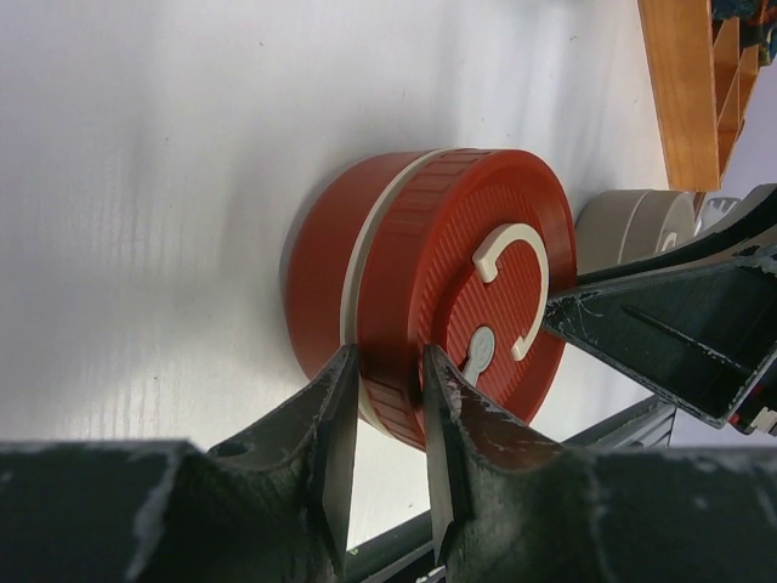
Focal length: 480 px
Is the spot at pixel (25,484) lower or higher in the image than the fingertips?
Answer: lower
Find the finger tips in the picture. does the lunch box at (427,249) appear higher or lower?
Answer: higher
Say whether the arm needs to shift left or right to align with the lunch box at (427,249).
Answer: right
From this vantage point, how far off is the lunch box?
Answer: 13 cm
